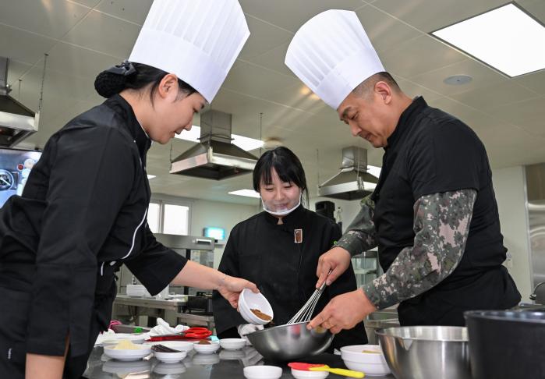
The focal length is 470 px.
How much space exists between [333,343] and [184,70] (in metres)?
1.29

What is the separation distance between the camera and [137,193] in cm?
107

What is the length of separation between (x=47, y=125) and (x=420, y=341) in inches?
239

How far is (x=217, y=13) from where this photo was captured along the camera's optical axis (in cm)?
146

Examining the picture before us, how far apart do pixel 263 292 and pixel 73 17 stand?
254 centimetres

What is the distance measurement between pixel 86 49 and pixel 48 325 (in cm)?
349

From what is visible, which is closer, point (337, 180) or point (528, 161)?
point (337, 180)

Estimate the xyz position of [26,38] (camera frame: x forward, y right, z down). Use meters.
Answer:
(3.69, -1.93, -1.18)

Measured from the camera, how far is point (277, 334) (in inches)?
50.3

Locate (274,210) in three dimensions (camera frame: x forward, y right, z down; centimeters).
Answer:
(221, 1, 10)

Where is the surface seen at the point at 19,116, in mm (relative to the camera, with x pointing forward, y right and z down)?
(3848, -2070, -596)

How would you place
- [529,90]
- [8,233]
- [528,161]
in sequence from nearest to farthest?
[8,233]
[529,90]
[528,161]

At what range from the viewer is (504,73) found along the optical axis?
13.6 ft

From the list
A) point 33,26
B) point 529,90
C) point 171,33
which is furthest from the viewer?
point 529,90

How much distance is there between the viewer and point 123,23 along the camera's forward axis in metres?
3.45

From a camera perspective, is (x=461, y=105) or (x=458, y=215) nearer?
(x=458, y=215)

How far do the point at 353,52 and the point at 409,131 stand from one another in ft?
1.26

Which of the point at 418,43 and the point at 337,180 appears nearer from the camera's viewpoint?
the point at 418,43

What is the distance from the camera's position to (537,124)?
5.53 m

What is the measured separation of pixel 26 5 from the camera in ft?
10.5

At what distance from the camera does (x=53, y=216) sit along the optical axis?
0.87 meters

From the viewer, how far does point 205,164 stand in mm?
4930

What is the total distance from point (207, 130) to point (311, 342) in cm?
424
